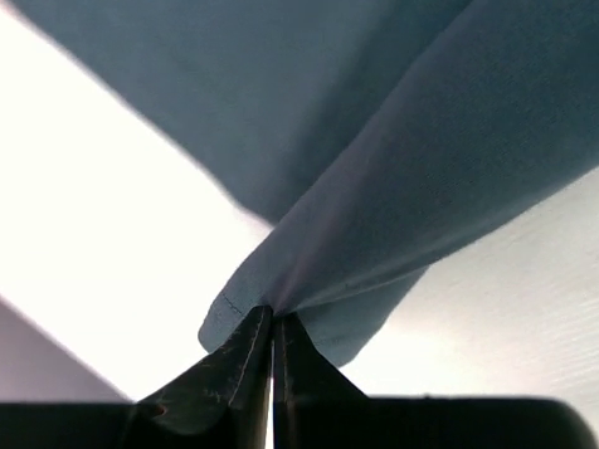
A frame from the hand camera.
[request] Which one is closer to the lens, point (432, 273) or point (590, 243), in this image?
[reply] point (590, 243)
[request] Is point (164, 372) more than 20 centimeters from where the picture was taken? Yes or no?
[reply] yes
[request] Would you say point (3, 23) sits under 8 centimeters away from the camera? Yes or no?
[reply] no
[request] How far does point (118, 221) lie from the point of view of this shot?
[reply] 22.2 centimeters
